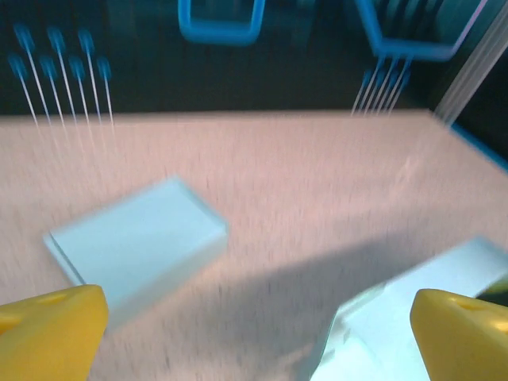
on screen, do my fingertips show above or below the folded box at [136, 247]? below
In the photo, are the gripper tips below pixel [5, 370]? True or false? false
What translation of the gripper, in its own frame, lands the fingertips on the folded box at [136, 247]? left: 4.8 inches, down: 4.6 inches and forward: 6.9 inches
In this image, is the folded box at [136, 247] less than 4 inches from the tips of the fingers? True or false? false
